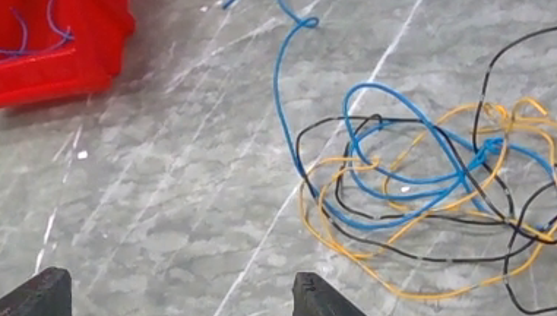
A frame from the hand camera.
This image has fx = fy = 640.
Taking 27 in as the threshold, is the spot at pixel 456,100 beyond it from the camera?
1: Yes
2: No
2
Taking 10 in as the threshold, is the spot at pixel 132,130 beyond it from the camera?
1: No
2: Yes
2
Taking 10 in as the threshold, is the spot at pixel 144,205 beyond it from the camera?
1: No
2: Yes
2
